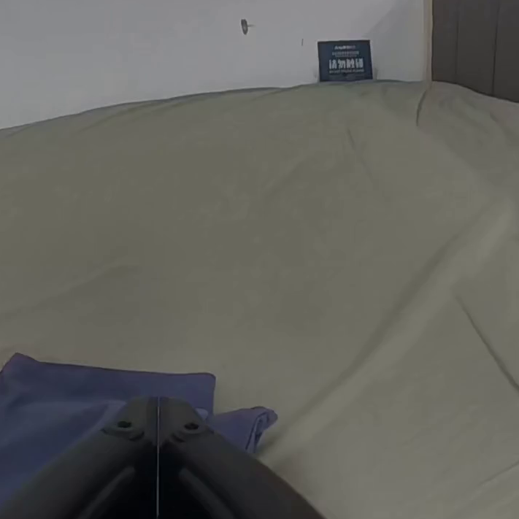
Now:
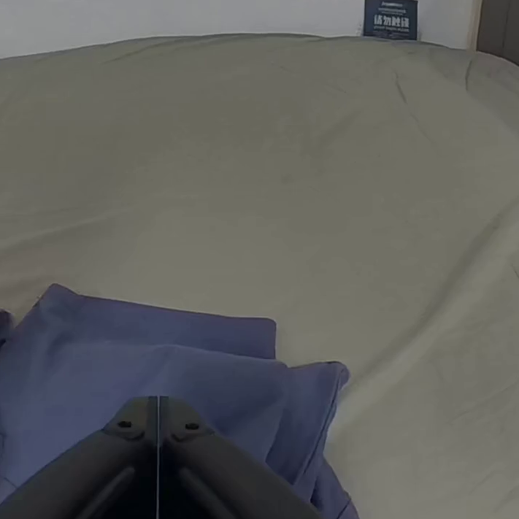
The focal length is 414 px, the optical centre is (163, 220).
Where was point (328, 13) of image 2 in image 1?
[283, 64]
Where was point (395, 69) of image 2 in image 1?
[347, 113]
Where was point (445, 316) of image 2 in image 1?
[381, 355]
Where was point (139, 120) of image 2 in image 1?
[98, 192]
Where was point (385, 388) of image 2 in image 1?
[317, 429]
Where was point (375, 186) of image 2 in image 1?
[317, 236]
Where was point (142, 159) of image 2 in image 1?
[99, 231]
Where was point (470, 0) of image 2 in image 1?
[421, 31]
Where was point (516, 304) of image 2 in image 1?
[458, 334]
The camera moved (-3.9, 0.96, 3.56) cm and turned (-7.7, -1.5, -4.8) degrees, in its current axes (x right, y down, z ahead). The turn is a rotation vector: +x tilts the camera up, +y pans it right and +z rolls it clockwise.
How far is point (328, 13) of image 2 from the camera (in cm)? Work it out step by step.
In image 1: (283, 64)
Lens distortion: too large to triangulate
Depth ≈ 103.4 cm
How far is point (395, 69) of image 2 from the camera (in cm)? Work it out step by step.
In image 1: (347, 113)
Lens distortion: too large to triangulate
Depth ≈ 70.7 cm
